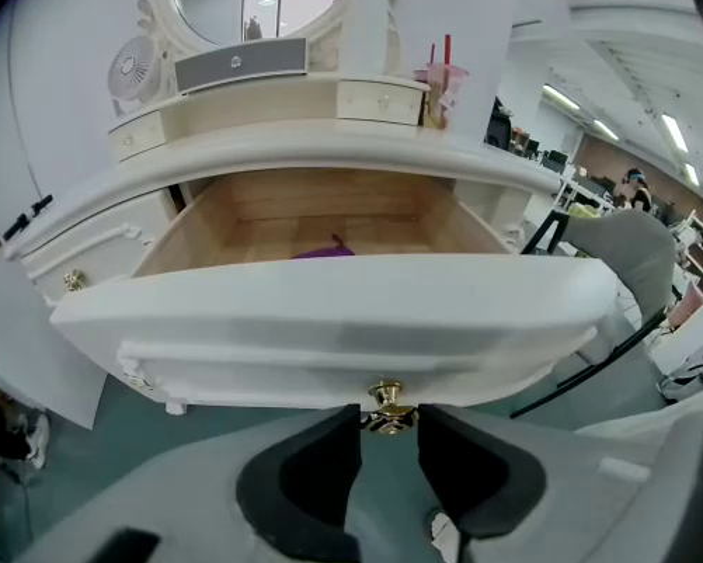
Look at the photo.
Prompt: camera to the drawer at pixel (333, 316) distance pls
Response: 8.4 centimetres

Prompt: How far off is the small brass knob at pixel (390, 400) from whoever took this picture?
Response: 9.6 centimetres

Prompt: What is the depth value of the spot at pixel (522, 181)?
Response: 20.1 centimetres

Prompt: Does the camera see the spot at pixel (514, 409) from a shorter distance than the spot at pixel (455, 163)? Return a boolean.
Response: false

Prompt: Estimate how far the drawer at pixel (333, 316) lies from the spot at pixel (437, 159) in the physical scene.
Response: 18.3 centimetres

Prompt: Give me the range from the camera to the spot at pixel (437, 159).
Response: 17.9 centimetres

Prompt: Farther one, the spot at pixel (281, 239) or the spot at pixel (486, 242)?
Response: the spot at pixel (281, 239)

